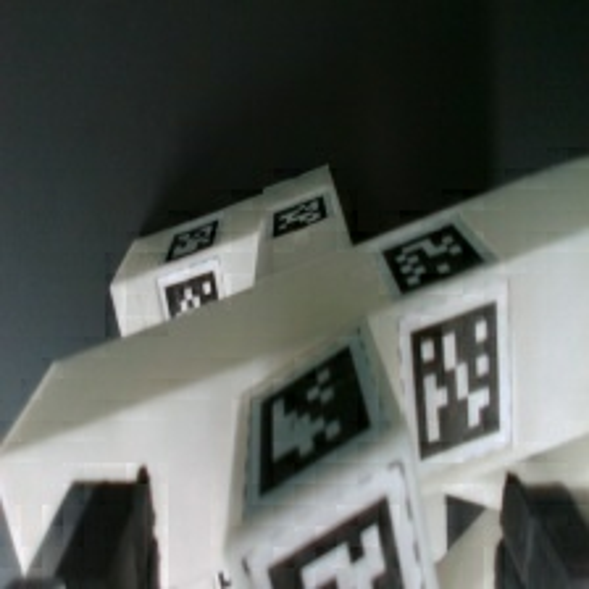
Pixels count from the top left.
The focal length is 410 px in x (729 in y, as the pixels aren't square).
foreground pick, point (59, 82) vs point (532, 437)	point (532, 437)
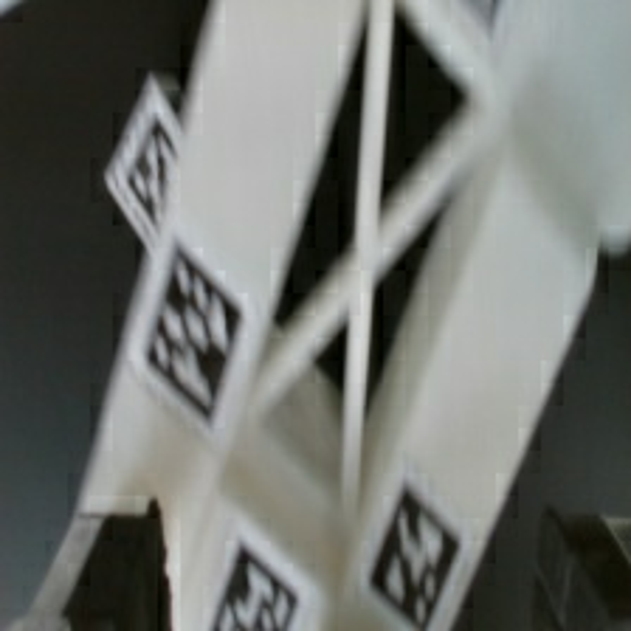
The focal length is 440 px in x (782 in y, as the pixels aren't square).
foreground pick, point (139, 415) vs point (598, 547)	point (598, 547)
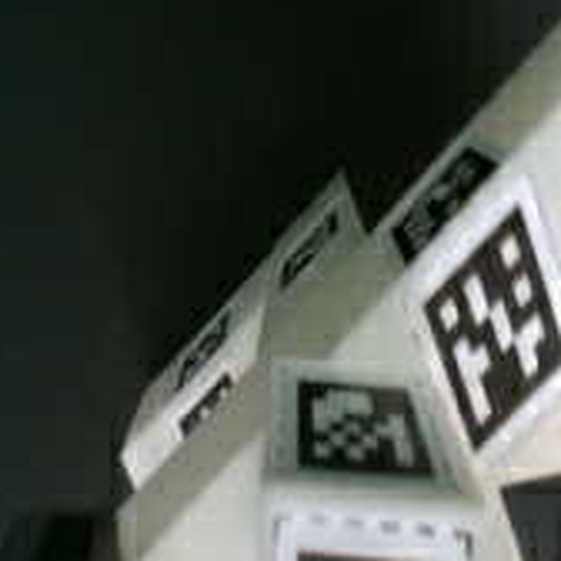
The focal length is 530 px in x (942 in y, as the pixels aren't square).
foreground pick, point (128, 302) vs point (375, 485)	point (375, 485)
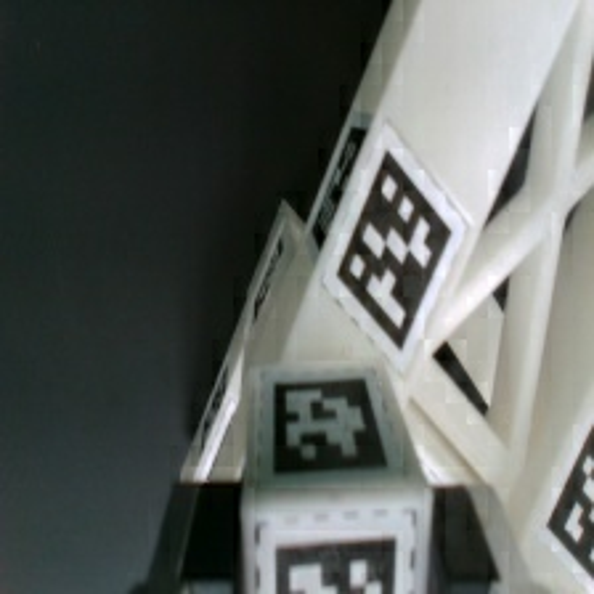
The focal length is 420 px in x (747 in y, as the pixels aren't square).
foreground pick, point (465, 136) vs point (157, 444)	point (465, 136)
